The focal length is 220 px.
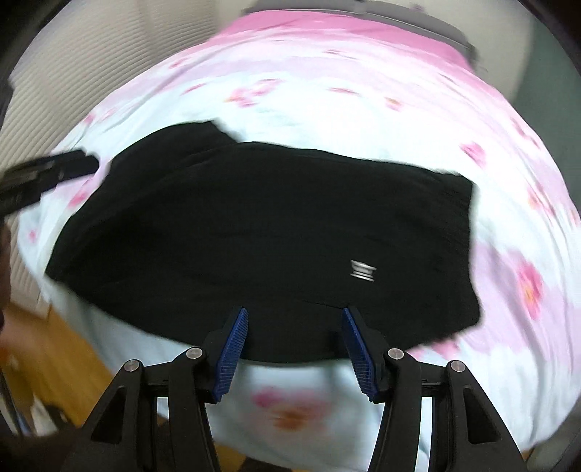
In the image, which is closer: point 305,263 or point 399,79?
point 305,263

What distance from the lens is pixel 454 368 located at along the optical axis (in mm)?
57

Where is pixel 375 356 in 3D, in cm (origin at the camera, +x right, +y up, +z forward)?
(3.3, -4.6, 7.3)

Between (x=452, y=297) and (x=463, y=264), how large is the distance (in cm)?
4.0

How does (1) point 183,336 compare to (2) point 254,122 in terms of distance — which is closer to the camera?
(1) point 183,336

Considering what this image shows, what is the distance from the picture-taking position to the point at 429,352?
152mm

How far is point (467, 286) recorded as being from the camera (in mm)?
174

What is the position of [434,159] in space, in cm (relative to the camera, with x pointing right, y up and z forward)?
(19.9, 11.1, 25.4)

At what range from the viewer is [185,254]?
0.670 ft

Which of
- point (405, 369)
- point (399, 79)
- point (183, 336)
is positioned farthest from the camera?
point (399, 79)

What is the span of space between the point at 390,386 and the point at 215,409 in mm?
165

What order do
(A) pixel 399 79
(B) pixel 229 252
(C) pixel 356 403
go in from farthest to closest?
(A) pixel 399 79 > (B) pixel 229 252 > (C) pixel 356 403

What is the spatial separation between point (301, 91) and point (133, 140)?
345 mm

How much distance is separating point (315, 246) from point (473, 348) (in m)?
0.20

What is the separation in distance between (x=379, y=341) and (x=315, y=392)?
102 mm

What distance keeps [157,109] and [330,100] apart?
39.3cm

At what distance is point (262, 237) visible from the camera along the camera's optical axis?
207mm

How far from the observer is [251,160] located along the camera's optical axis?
23.9 cm

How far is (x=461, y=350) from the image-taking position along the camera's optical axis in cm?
14.7

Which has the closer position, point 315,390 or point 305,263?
point 315,390

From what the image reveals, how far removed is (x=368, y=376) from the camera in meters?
0.07

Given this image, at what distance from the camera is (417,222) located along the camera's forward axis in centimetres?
20.1

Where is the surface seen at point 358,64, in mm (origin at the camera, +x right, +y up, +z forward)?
(166, 430, 419)
